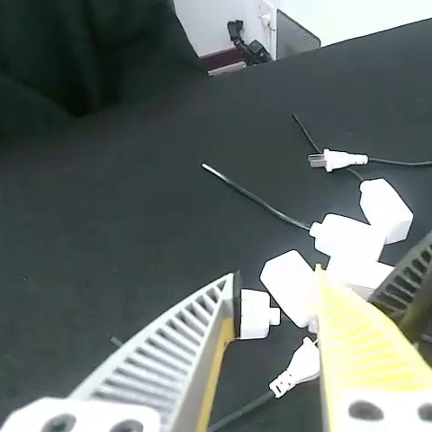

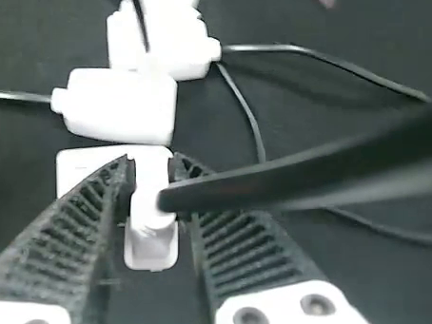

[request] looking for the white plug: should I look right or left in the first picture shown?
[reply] right
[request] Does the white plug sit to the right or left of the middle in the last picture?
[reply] left
